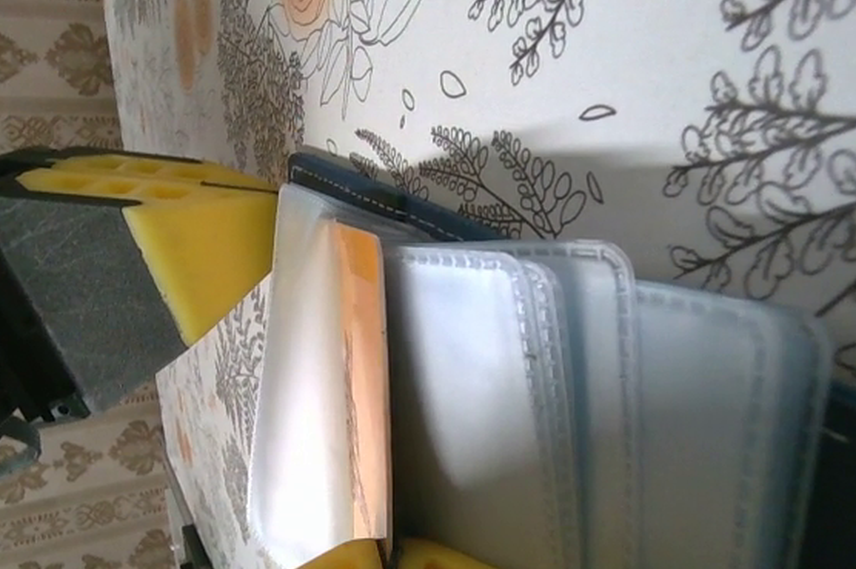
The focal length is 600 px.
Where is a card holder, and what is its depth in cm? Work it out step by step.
Location: (481, 425)
Edges: (470, 252), (490, 563)
Size in the image = sqrt((490 - 470)^2 + (563 - 252)^2) = 312 px
Physical size: about 4.1 cm
Distance from the camera = focal length * physical size / size in the image = 600 * 4.1 / 312 = 7.9 cm
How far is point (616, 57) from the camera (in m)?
0.06
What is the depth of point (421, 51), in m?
0.10
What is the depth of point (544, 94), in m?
0.07
